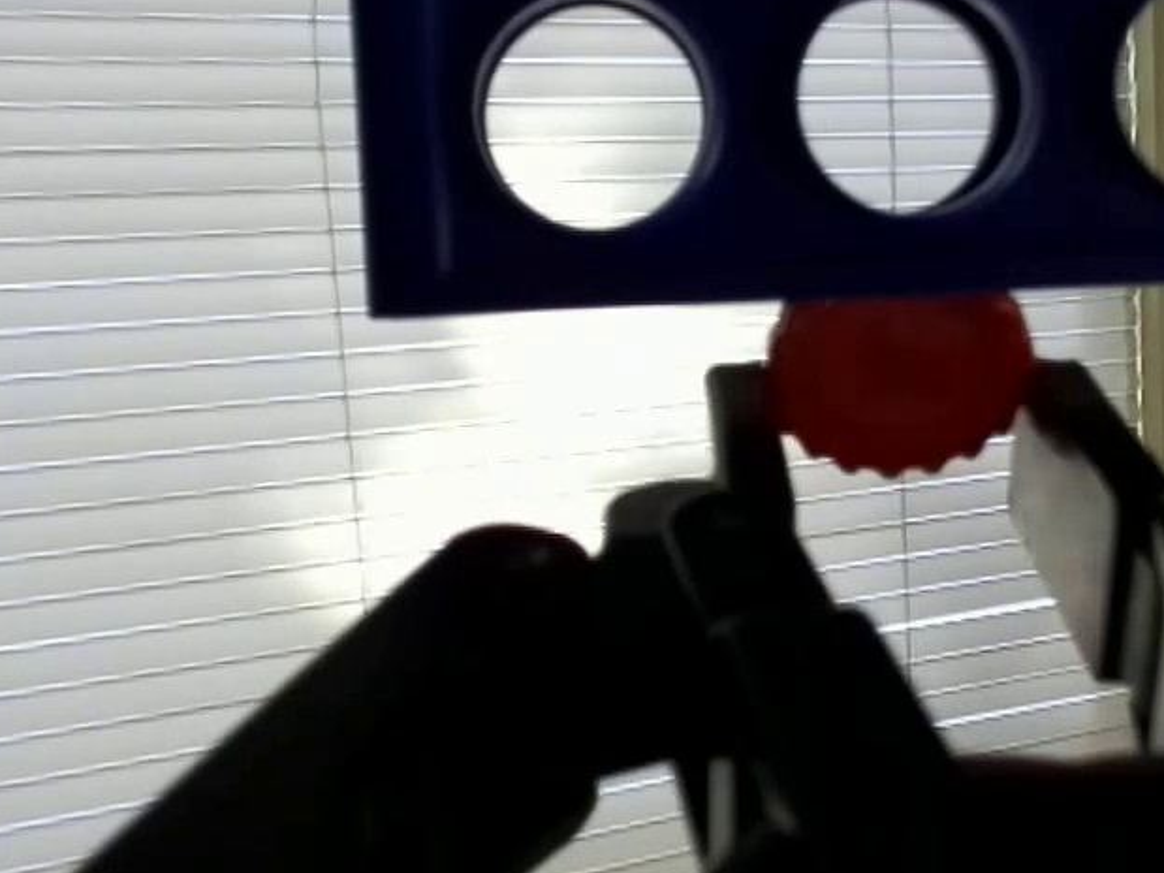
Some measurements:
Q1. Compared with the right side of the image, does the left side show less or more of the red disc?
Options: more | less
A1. less

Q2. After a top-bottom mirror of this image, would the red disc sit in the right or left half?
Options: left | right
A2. right

